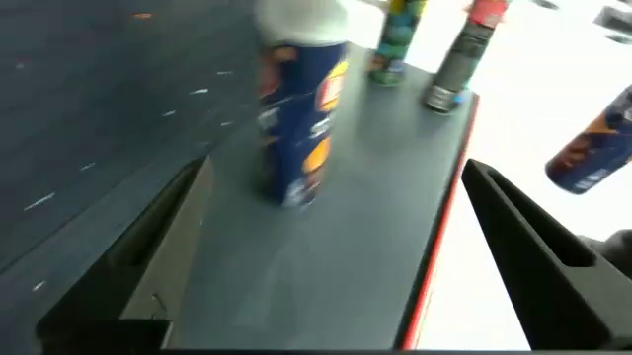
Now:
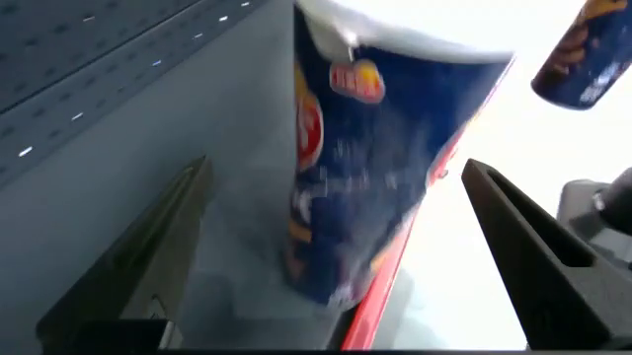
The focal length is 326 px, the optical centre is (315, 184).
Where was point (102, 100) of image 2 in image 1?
[177, 167]
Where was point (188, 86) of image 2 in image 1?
[244, 152]
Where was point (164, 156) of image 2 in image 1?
[231, 220]
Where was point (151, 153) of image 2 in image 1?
[220, 217]
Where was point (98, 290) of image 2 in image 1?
on the gripper
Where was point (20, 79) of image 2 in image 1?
[129, 161]
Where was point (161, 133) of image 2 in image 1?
[226, 198]
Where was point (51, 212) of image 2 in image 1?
hidden
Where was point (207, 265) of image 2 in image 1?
[278, 322]
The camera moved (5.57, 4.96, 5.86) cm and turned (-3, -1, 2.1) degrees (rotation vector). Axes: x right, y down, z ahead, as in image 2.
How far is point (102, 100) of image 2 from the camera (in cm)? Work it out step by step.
Match in image 1: (177, 167)
Lens distortion: small
With the camera's turn undone = (177, 167) rotated by (3, 1, -2.1) degrees = (182, 155)
Disparity in x = 182 − 102 = 80 px
Pixels from centre = 182 − 315 = -133 px
Depth = (focal length × move right − pixels from centre × move ahead) ÷ disparity = (326 × 5.57 − (-133) × 5.86) ÷ 80 = (1815.82 − (-779.38)) ÷ 80 = 2595.2 ÷ 80 = 32.4 cm
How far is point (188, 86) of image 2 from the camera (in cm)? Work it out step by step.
Match in image 1: (244, 152)
Lens distortion: small
With the camera's turn undone = (244, 152) rotated by (3, 1, -2.1) degrees = (248, 137)
Disparity in x = 248 − 188 = 60 px
Pixels from centre = 248 − 315 = -67 px
Depth = (focal length × move right − pixels from centre × move ahead) ÷ disparity = (326 × 5.57 − (-67) × 5.86) ÷ 60 = (1815.82 − (-392.62)) ÷ 60 = 2208.44 ÷ 60 = 36.8 cm
